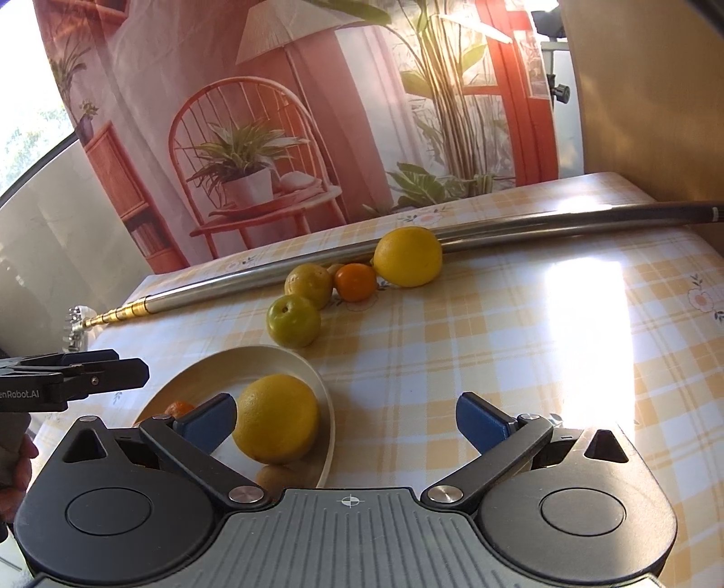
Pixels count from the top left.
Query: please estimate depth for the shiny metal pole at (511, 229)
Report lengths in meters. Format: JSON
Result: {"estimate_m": 0.297}
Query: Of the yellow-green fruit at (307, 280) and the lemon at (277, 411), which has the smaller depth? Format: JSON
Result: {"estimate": "lemon"}
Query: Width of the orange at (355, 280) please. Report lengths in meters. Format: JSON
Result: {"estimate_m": 0.039}
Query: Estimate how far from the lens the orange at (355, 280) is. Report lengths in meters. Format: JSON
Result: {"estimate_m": 0.309}
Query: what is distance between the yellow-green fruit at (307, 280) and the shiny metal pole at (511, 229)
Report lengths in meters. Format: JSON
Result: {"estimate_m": 0.205}
